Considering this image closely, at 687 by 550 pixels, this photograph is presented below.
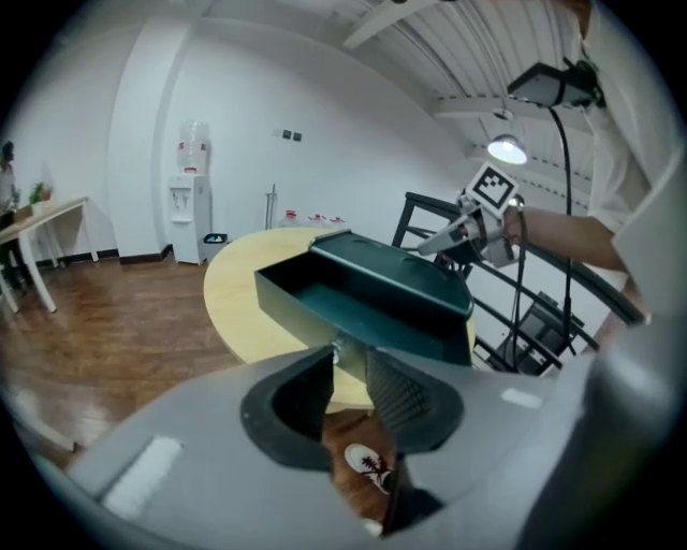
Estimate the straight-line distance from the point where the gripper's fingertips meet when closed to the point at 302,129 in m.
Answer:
1.967

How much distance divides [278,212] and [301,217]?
10.52 inches

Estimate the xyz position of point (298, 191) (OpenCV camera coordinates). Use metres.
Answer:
(-0.512, -0.913, 1.620)

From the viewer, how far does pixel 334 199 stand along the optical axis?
187.2 cm

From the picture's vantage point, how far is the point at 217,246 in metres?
1.187

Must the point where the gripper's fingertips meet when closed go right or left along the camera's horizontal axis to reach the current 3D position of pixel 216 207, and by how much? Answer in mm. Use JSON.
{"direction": "left", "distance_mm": 1267}

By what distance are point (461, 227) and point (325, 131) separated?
1920mm

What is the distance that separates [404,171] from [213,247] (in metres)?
2.597

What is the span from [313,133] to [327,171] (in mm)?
434

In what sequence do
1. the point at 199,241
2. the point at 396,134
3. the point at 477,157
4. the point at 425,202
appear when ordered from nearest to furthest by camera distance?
the point at 425,202
the point at 199,241
the point at 396,134
the point at 477,157

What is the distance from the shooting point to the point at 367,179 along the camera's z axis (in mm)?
1937

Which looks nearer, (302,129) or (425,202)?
(425,202)

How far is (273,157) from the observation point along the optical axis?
51.28 inches

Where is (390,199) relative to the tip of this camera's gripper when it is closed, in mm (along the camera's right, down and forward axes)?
(661, -1204, 2166)

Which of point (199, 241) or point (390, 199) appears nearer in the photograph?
point (199, 241)

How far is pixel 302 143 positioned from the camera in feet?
4.447

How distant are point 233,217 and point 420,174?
2.745 m

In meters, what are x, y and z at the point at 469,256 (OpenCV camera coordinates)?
(0.194, -0.030, 0.218)

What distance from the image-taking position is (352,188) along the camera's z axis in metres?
1.906

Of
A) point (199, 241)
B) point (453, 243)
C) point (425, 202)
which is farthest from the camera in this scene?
point (199, 241)

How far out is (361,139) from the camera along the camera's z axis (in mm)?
1596

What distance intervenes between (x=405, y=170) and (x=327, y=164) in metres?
1.260

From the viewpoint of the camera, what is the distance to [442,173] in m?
2.530

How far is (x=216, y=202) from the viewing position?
1241mm

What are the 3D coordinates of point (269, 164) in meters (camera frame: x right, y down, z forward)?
(-0.746, -1.086, 1.329)
